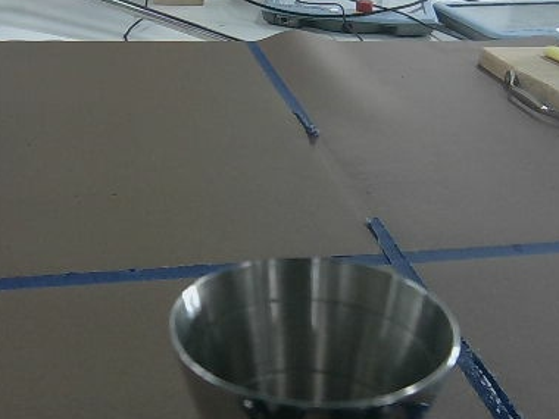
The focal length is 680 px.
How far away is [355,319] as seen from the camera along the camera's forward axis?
182 mm

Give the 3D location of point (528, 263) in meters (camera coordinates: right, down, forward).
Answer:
(0.130, 0.028, 0.366)

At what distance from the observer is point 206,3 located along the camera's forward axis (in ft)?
4.182

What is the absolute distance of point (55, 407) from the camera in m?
0.254

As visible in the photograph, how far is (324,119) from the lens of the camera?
1.720ft

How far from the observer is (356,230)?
383mm

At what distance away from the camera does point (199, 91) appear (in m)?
0.557

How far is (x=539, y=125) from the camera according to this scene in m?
0.542

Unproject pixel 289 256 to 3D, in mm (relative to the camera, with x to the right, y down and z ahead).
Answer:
(5, 24, 355)

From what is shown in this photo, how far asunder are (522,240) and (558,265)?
0.085 ft

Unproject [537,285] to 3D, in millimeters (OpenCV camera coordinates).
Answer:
(128, 38, 348)

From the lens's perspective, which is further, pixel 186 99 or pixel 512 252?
pixel 186 99

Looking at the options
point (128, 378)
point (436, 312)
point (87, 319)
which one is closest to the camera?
point (436, 312)

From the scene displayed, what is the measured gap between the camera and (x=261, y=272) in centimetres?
18.3

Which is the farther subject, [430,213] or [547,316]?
[430,213]

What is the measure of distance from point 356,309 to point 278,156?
286mm

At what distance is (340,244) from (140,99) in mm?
243

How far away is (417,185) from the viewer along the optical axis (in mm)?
437

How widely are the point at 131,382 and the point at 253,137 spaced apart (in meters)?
0.250

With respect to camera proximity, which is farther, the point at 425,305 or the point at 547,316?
the point at 547,316

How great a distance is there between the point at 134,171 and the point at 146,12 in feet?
2.076

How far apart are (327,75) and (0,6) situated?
0.781 meters

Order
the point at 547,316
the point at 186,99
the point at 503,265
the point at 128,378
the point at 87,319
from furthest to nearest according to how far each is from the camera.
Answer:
the point at 186,99
the point at 503,265
the point at 547,316
the point at 87,319
the point at 128,378
